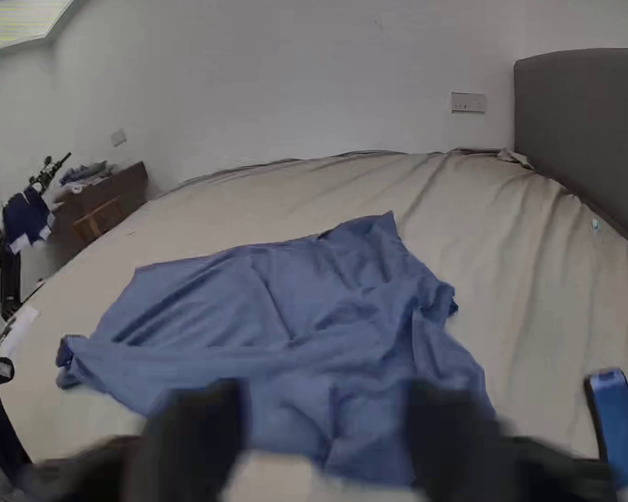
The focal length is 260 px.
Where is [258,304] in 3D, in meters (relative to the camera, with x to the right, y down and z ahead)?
(-0.083, 0.078, 0.377)

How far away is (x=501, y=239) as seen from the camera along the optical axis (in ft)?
1.365

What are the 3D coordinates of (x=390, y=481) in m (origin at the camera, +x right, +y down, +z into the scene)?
(0.061, 0.184, 0.147)

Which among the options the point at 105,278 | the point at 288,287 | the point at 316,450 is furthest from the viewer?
the point at 105,278

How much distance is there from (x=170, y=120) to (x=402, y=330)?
174.7 centimetres

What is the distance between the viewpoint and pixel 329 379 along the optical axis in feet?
0.801

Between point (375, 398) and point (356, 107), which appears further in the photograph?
point (356, 107)

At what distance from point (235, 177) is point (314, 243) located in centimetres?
93.9

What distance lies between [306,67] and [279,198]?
0.782 m

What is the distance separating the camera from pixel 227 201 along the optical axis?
916 millimetres

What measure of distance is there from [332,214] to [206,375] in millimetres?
462

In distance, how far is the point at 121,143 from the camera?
1.496 metres

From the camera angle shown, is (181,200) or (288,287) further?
(181,200)

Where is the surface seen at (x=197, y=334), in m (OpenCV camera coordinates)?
(-0.174, 0.120, 0.348)

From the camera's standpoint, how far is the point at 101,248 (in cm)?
85.6

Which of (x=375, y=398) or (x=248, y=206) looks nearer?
(x=375, y=398)

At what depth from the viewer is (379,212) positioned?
0.599m

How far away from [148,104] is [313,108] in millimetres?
1111

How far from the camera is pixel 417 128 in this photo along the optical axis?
1.132 metres

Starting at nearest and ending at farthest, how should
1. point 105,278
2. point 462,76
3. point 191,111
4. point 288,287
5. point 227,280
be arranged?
point 288,287 → point 227,280 → point 105,278 → point 462,76 → point 191,111

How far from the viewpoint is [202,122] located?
1.342m

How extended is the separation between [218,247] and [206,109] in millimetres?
1145

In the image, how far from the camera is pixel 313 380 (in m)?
0.248
